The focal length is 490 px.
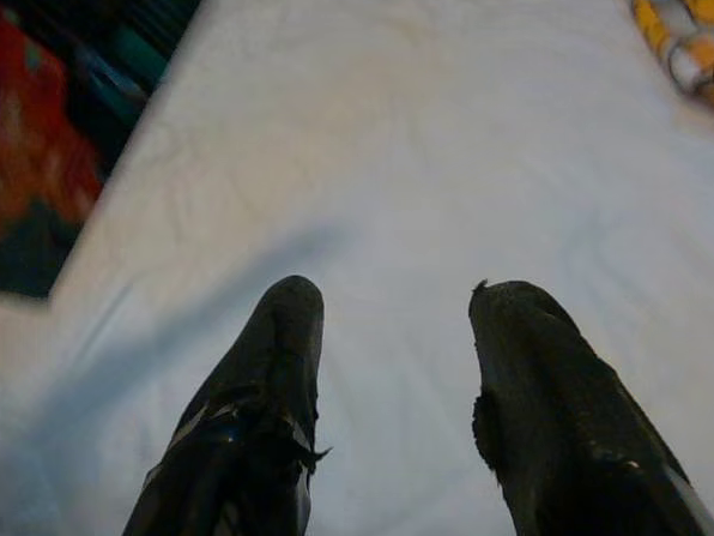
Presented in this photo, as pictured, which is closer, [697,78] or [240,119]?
[697,78]

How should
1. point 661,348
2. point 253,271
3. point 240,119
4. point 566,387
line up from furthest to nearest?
point 240,119 → point 253,271 → point 661,348 → point 566,387

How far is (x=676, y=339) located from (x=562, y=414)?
22.0 centimetres

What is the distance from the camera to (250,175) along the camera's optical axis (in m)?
0.41

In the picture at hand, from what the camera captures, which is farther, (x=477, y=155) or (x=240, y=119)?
(x=240, y=119)

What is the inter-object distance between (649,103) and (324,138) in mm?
267

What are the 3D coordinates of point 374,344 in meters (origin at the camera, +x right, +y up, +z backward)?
(0.009, -0.043, -0.270)

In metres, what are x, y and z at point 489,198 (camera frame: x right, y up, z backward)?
(0.092, 0.048, -0.334)

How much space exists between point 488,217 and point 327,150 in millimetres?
162

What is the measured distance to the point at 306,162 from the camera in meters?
0.41

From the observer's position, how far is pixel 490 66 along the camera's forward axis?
47.3cm

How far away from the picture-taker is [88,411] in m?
0.28

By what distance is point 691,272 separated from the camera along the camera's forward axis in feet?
0.86

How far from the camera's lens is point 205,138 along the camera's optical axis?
470 millimetres

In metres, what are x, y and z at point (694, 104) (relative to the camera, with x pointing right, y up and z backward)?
(0.256, 0.124, -0.360)

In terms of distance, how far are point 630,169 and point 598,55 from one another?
178 mm

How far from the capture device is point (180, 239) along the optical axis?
0.36m

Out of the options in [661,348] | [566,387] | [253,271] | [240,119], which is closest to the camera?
[566,387]

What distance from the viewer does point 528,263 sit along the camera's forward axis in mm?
288

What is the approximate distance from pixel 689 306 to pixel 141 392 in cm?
30.2

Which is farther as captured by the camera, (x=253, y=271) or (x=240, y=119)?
(x=240, y=119)

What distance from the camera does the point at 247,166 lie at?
420 millimetres

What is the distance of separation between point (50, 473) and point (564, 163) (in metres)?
0.38
